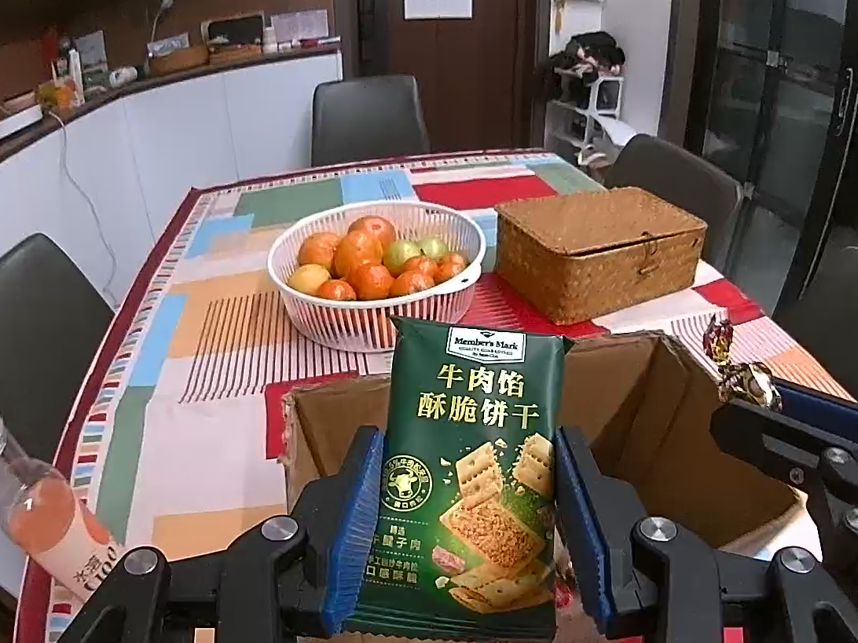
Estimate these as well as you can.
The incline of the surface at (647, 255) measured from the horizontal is 86°.
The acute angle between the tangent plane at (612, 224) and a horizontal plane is 2°.
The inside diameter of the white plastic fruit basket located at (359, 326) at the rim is 25 cm.
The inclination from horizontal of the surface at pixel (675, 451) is 89°.
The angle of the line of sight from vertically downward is 54°.
